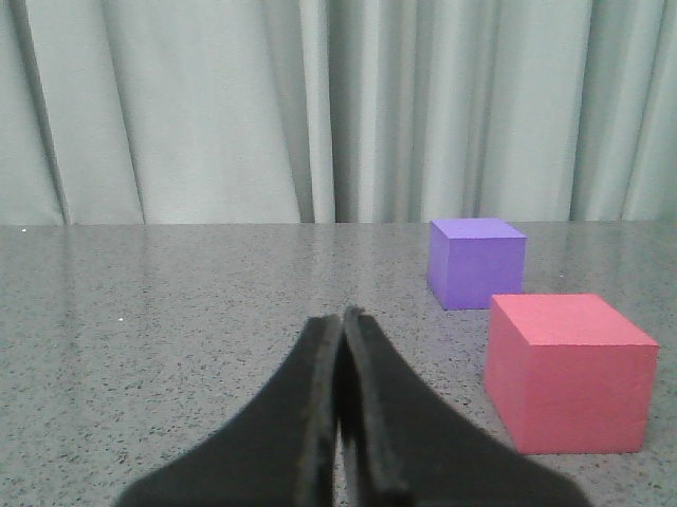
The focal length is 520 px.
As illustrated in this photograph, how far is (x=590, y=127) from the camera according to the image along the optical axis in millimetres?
671

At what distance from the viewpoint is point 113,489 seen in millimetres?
229

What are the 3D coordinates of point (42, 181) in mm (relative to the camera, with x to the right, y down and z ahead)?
(-359, -59, 633)

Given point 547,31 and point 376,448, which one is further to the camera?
point 547,31

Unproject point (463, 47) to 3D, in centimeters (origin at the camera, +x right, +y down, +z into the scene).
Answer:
(14.7, -21.6, 61.5)

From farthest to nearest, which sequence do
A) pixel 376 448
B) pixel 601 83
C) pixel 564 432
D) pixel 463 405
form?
pixel 601 83 > pixel 463 405 > pixel 564 432 > pixel 376 448

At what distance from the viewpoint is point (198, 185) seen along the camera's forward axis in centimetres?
64.9

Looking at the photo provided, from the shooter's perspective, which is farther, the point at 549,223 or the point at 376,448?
the point at 549,223

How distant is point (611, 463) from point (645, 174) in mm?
534

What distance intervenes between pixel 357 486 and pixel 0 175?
69.2 centimetres

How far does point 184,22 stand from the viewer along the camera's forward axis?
0.592 m

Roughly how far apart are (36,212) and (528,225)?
612 mm

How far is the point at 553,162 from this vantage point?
660mm

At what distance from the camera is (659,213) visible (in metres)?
0.693

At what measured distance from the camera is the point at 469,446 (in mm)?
65

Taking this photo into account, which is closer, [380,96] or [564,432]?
[564,432]

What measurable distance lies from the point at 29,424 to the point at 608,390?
290mm

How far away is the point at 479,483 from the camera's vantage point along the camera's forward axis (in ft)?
0.187

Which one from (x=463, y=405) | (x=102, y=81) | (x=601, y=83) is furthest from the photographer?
(x=601, y=83)

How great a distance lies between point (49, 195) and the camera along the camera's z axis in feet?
2.102

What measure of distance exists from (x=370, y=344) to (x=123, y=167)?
0.609 meters

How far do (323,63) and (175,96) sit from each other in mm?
180

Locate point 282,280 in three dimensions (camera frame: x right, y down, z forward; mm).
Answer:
(-51, 46, 471)
